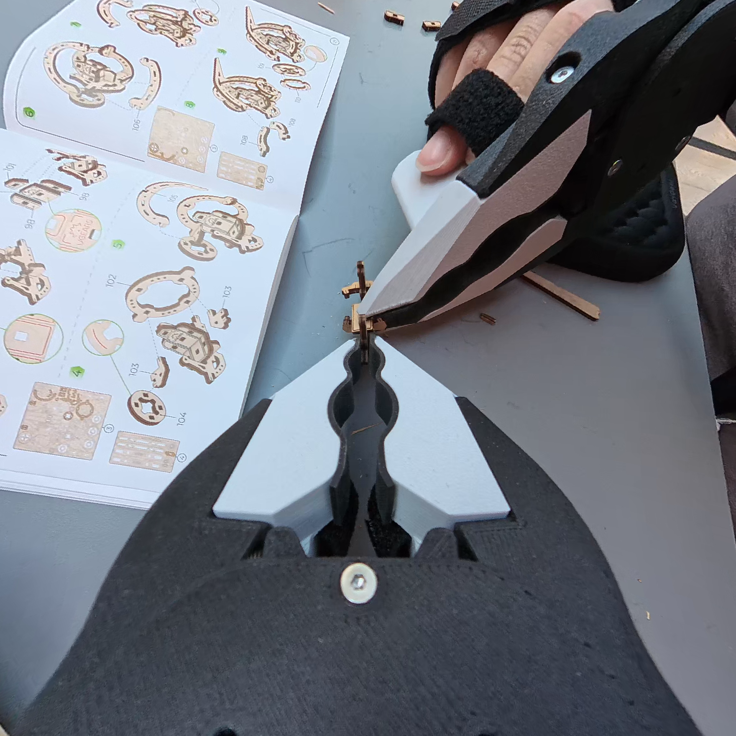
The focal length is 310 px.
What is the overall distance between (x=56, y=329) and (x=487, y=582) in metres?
0.170

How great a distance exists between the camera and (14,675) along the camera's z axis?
0.345ft

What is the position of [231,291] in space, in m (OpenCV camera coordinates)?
(-0.061, -0.034, 0.138)

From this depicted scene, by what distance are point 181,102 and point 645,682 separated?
0.254 meters

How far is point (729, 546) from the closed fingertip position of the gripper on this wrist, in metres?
0.235

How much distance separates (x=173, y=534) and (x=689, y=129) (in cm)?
22.3

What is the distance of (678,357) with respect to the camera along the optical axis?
0.658 feet

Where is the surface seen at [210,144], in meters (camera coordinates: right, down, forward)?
(-0.081, -0.116, 0.160)

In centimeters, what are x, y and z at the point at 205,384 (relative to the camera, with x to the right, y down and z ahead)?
(-7.0, 0.7, 13.2)

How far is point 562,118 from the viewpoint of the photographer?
0.094 m

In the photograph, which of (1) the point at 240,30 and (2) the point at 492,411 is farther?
(1) the point at 240,30

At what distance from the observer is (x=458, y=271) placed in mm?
145

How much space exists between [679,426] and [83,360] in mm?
312

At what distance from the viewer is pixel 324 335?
0.157 m

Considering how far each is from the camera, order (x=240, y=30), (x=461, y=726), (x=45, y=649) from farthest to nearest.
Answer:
(x=240, y=30), (x=45, y=649), (x=461, y=726)

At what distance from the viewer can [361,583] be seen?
0.172 feet

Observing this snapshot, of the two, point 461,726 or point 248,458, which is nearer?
point 461,726

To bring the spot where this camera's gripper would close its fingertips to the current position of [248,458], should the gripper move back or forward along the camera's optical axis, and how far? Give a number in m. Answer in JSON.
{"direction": "back", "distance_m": 0.076}

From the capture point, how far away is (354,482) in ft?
0.469

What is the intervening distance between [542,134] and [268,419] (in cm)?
12.0

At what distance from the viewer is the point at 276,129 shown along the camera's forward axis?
0.551ft

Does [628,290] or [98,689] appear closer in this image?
[98,689]

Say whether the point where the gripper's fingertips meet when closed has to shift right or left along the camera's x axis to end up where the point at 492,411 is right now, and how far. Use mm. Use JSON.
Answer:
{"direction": "right", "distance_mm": 67}

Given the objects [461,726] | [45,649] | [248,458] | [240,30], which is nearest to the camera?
[461,726]

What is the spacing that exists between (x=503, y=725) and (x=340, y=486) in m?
0.045

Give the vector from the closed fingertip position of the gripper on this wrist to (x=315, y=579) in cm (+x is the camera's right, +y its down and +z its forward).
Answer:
(-0.8, 4.9, -10.2)

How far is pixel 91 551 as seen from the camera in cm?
11.7
